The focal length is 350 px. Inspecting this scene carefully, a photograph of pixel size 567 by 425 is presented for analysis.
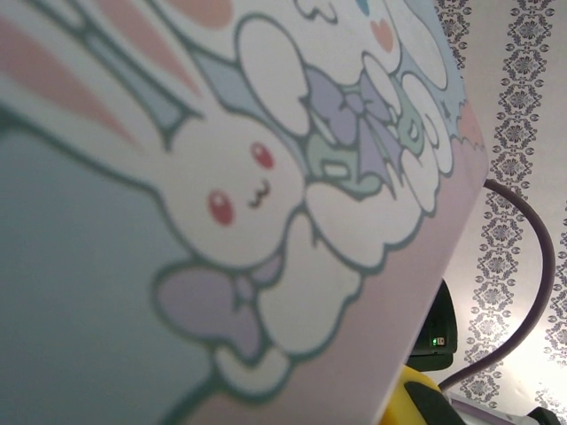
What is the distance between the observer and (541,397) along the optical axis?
64.4cm

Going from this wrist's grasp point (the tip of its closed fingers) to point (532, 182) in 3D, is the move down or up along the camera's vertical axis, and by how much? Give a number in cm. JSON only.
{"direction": "up", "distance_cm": 9.3}

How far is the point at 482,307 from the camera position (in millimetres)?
645

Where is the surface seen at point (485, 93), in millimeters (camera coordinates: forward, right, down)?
(620, 373, -219)

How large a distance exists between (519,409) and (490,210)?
382mm

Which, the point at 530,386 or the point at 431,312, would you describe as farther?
the point at 530,386

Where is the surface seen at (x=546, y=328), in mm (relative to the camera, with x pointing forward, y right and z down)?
(634, 494, 209)

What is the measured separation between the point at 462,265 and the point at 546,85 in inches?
13.69

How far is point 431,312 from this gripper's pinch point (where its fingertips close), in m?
0.188

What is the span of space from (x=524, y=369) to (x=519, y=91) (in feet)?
1.675

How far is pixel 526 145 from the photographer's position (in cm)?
61.6

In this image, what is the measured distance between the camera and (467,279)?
2.116 feet

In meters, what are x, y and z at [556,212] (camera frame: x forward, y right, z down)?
(0.617, 0.501, -0.004)

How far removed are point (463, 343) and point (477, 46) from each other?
1.790ft

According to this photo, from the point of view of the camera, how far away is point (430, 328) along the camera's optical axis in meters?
0.242

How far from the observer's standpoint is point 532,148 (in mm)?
615

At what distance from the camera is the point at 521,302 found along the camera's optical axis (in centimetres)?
63.6

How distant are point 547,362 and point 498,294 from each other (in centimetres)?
15.5

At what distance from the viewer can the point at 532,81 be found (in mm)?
608

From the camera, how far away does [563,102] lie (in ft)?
1.982

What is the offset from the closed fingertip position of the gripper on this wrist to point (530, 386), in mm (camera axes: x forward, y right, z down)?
(551, 472, 286)

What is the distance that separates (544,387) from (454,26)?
0.685m

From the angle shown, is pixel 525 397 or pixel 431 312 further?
pixel 525 397
